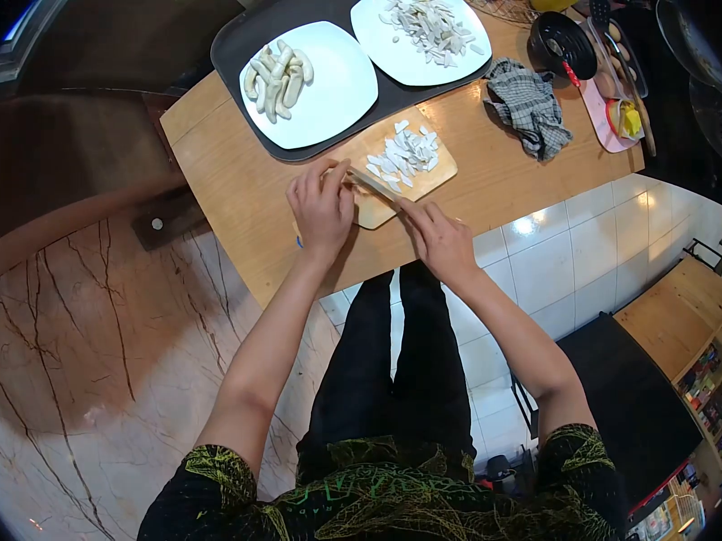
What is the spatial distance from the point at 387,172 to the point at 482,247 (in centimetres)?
86.1

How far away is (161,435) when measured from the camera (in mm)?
335

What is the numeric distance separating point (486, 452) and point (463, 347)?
1.175 meters

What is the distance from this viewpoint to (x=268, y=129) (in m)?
0.558

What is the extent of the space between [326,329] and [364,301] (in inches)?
17.06

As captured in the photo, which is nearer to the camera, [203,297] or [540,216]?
[203,297]

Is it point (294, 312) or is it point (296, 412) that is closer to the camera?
point (294, 312)

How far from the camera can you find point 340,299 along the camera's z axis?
1293 mm

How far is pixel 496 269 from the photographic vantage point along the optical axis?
1188 millimetres

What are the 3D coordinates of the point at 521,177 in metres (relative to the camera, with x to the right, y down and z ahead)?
(0.308, -0.181, 0.445)

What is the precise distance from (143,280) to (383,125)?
55.7cm

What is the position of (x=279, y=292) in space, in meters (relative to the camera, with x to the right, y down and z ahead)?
(-0.124, 0.033, 0.409)

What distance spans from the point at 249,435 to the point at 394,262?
39.5cm

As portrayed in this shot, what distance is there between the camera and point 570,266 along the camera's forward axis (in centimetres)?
112.9

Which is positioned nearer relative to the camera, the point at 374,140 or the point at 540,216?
the point at 374,140

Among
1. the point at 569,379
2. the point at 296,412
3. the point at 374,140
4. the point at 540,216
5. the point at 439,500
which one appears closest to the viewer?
the point at 439,500

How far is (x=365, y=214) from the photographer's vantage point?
47.8 centimetres

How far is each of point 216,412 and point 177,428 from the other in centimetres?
23.3

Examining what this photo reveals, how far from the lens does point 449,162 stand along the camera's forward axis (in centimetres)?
43.4

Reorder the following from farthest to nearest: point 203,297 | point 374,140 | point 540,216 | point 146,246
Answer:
1. point 540,216
2. point 203,297
3. point 146,246
4. point 374,140

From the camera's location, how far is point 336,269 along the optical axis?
1.773 ft

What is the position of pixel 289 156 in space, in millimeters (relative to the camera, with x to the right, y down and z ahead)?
(-122, -199, 441)

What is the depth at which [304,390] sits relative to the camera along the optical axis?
858mm
